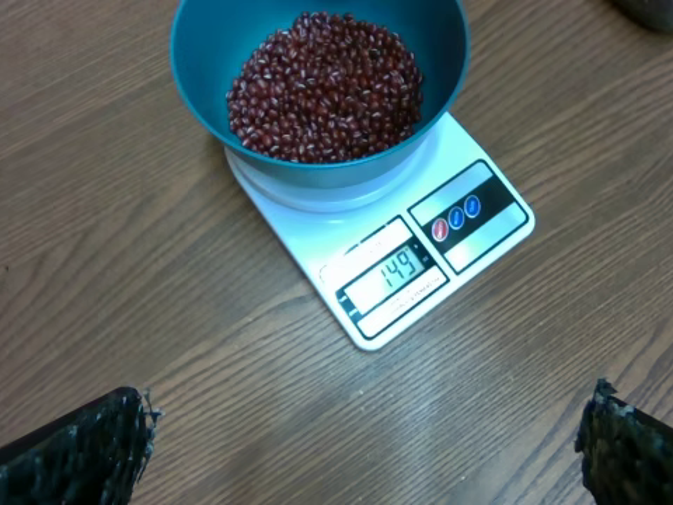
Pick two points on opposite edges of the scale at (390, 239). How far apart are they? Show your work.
True size ≈ 15.1 cm
Edge pixels: (293, 257), (465, 131)
Apparent size = √((465 - 293)² + (257 - 131)²) = 213 px
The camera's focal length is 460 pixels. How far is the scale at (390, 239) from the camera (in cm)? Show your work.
Distance = focal length × true size / apparent size = 460 × 15.1 / 213 = 32.6 cm
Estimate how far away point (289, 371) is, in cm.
29.5
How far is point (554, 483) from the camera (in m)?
0.28
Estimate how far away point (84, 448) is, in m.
0.08
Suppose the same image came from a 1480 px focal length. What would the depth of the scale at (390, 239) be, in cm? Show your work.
Distance = focal length × true size / apparent size = 1480 × 15.1 / 213 = 104.9 cm
